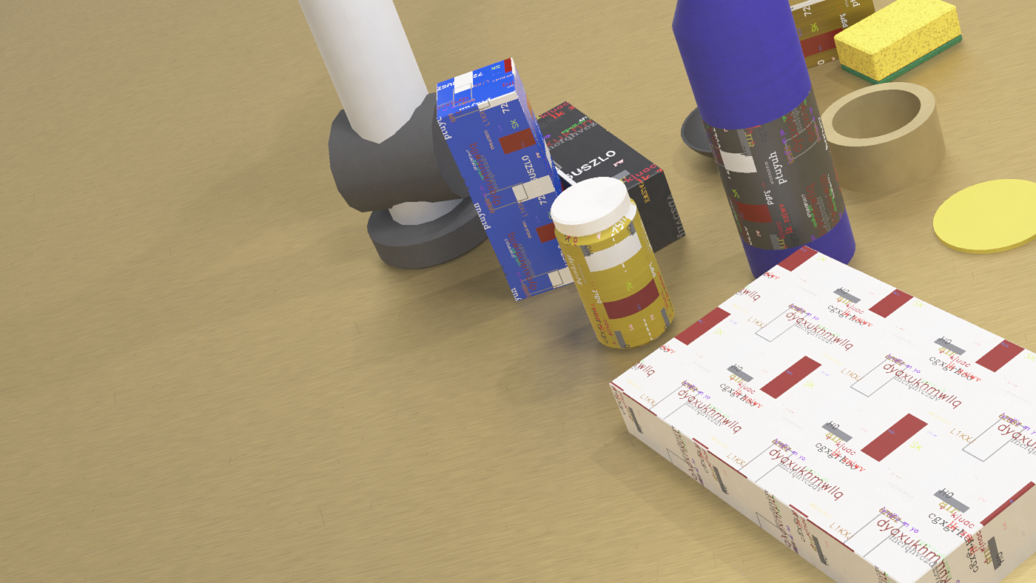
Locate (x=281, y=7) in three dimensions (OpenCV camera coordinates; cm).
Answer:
(-34.0, -41.0, 217.9)

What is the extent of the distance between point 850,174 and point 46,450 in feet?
2.561

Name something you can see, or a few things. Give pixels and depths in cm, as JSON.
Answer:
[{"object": "sponge", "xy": [897, 39], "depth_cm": 141.1}, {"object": "coaster", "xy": [989, 217], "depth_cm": 120.2}]

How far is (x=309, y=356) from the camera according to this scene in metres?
1.396

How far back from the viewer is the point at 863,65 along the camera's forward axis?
1430mm

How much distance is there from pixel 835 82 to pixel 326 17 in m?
0.493

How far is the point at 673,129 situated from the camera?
4.920ft

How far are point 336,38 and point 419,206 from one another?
18.3 centimetres

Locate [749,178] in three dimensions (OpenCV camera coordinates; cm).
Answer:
(17.9, -8.7, 116.9)

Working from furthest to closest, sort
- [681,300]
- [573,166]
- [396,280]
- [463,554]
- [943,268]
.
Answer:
1. [396,280]
2. [573,166]
3. [681,300]
4. [943,268]
5. [463,554]

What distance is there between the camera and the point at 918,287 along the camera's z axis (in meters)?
1.169

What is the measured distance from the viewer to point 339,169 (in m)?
1.424

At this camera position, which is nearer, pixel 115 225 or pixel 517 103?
pixel 517 103

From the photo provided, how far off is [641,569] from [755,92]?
36.0cm

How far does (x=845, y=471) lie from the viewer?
96.4 cm

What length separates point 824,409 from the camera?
1.018 m

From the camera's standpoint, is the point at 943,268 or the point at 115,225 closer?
the point at 943,268

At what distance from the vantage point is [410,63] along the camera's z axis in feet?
4.564
